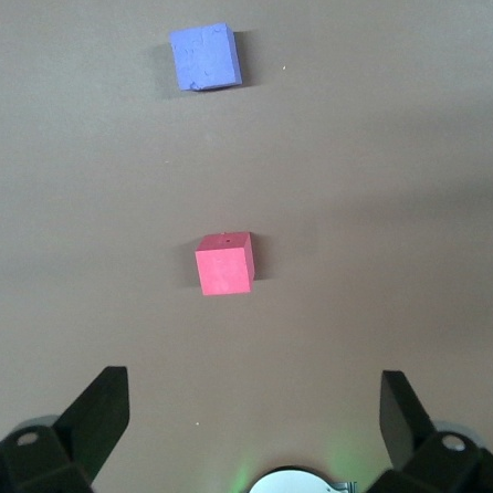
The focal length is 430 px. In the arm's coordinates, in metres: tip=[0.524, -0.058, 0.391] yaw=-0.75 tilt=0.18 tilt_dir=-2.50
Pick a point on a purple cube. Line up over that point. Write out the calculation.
Purple cube: at (205, 55)
Where the gripper would land: (283, 197)
Error right in the picture ~ -0.077 m
Error up in the picture ~ 0.165 m
Picture right, in the arm's axes = (cos(yaw), sin(yaw)) = (cos(-0.75), sin(-0.75)) = (0.732, -0.682)
Picture up, in the arm's axes = (-sin(yaw), cos(yaw)) = (0.682, 0.732)
Move = error right * picture right + error up * picture up = -0.077 * (0.732, -0.682) + 0.165 * (0.682, 0.732) = (0.056, 0.173) m
Goal = tip + move = (0.524, -0.058) + (0.056, 0.173) = (0.580, 0.115) m
Distance to move = sqrt(0.056**2 + 0.173**2) = 0.182 m
Lined up before the move (within 0.02 m)? 0.182 >= 0.02, so no
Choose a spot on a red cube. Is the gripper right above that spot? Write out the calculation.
Red cube: at (226, 265)
Where the gripper would land: (283, 197)
Error right in the picture ~ -0.070 m
Error up in the picture ~ -0.072 m
Picture right, in the arm's axes = (cos(yaw), sin(yaw)) = (cos(-0.75), sin(-0.75)) = (0.732, -0.682)
Picture up, in the arm's axes = (-sin(yaw), cos(yaw)) = (0.682, 0.732)
Move = error right * picture right + error up * picture up = -0.070 * (0.732, -0.682) + (-0.072) * (0.682, 0.732) = (-0.100, -0.005) m
Goal = tip + move = (0.524, -0.058) + (-0.100, -0.005) = (0.424, -0.063) m
Distance to move = sqrt((-0.100)**2 + (-0.005)**2) = 0.100 m
Lined up (within 0.02 m)? 0.100 >= 0.02, so no
